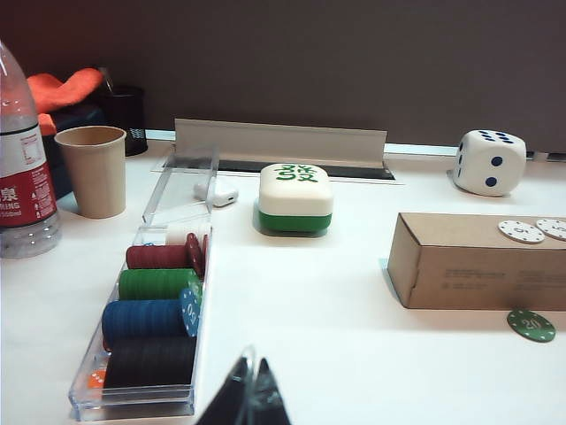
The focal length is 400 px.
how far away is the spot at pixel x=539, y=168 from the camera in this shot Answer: 74.1 cm.
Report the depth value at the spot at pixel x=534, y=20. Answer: 64.8 cm.
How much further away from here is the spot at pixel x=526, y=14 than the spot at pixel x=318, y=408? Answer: 37.3 cm.
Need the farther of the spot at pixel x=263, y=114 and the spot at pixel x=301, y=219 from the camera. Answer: The spot at pixel x=263, y=114.
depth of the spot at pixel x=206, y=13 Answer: 63.7 cm.
